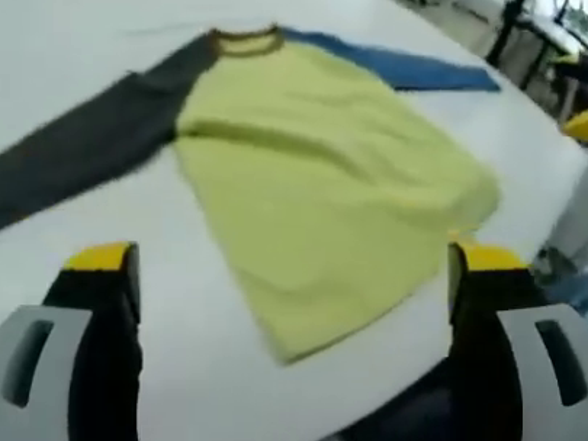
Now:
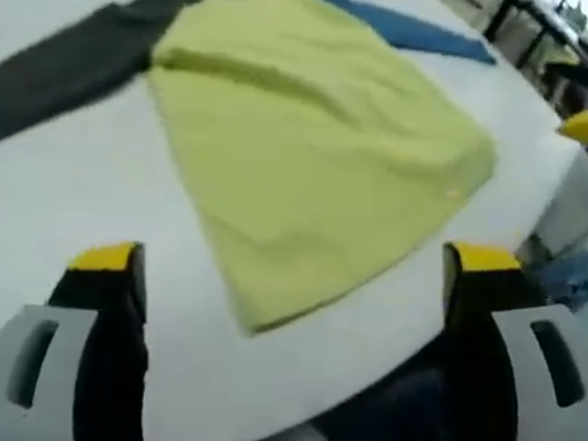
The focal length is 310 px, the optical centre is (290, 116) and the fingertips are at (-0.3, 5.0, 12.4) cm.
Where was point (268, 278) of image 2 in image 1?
[294, 318]
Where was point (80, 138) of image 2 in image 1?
[117, 208]
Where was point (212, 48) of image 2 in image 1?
[231, 115]
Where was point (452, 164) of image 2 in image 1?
[451, 207]
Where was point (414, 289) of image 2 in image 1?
[424, 320]
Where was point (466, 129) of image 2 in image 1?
[467, 169]
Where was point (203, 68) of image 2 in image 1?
[224, 135]
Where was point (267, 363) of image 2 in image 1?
[298, 387]
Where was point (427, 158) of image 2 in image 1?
[429, 203]
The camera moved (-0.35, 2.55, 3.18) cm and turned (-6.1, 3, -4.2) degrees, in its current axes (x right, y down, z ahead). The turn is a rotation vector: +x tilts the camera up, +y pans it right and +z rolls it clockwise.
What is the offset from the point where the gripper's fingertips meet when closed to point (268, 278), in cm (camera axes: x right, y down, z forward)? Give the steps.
In image 1: (294, 318)
Lens distortion: too large to triangulate
Depth ≈ 16.4 cm
Right of the camera ≈ -1.3 cm
Down from the camera ≈ 9.6 cm
From the fingertips = (right, down, depth) − fingertips = (-1.3, 9.6, 16.4) − (-0.3, 5.0, 12.4) = (-1.0, 4.6, 4.0) cm
Between the fingers? no
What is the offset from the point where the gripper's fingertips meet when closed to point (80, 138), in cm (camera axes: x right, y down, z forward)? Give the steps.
In image 1: (117, 208)
Lens distortion: too large to triangulate
Depth ≈ 19.4 cm
Right of the camera ≈ -15.9 cm
Down from the camera ≈ 1.7 cm
From the fingertips = (right, down, depth) − fingertips = (-15.9, 1.7, 19.4) − (-0.3, 5.0, 12.4) = (-15.6, -3.3, 7.0) cm
Between the fingers? no
